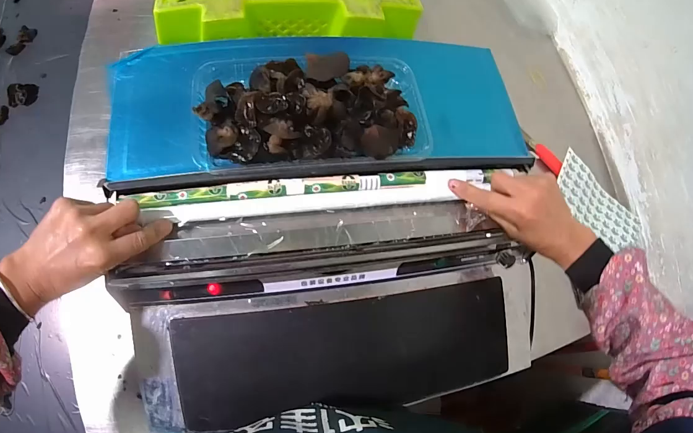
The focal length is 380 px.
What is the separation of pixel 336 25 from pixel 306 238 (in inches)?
12.12

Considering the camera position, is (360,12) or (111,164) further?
(360,12)

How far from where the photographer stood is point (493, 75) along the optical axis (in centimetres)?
46.7

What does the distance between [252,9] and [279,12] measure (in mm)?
40

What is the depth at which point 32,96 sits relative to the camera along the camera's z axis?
0.487 meters

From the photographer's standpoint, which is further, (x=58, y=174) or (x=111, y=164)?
(x=58, y=174)

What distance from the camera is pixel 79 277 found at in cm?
24.9

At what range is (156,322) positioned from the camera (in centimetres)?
35.9

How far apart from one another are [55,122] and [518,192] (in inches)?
26.81

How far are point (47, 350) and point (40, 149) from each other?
324 millimetres

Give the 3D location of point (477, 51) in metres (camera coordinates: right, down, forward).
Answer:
(0.184, -0.227, 0.471)

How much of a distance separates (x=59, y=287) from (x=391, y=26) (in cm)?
50.0

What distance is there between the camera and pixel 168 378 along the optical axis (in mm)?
349

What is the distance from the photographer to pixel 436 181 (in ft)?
1.311

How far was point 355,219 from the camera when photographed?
0.372 meters

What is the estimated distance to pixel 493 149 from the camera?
1.375 feet

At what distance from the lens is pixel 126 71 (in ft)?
1.189

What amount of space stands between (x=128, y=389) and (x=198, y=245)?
0.271 metres

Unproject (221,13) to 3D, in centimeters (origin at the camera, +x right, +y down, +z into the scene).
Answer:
(-14.9, -25.3, 40.5)

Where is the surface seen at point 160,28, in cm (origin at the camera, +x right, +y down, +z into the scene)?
(-24.0, -25.2, 41.5)
